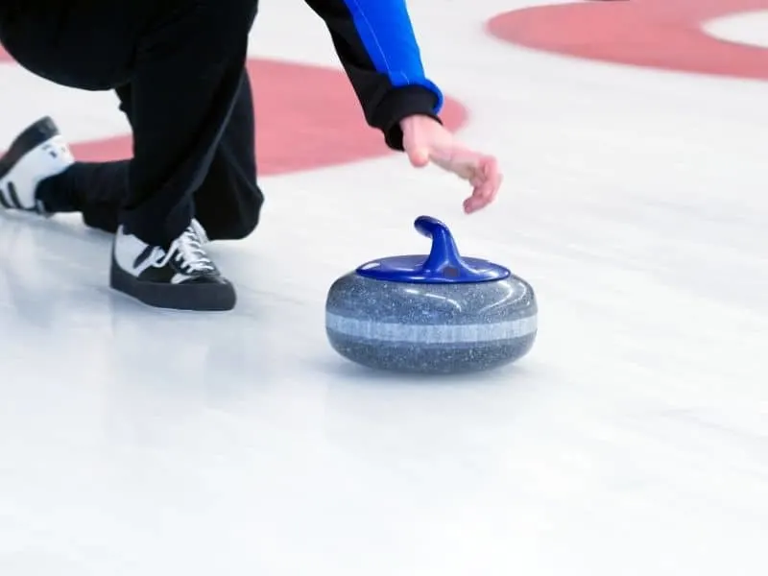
Does the gap between the lens and the black sneaker at 170,273 exceed 100 centimetres? yes
how far between the surface at 677,320 and the black sneaker at 170,273
(in cm) A rough figure will do. Spell it out. eighty centimetres
How far into the scene is the black jacket cuff, counting from the camera in cm? A rough figure will do. Spell it out. three hundred eleven centimetres
farther from camera: the surface at 674,430 or the surface at 677,320? the surface at 677,320
I'd like to know the distance between the surface at 674,430 and the curling stone at 431,310. (in cm) A rough figure will do. Spell it out. thirty-seven centimetres
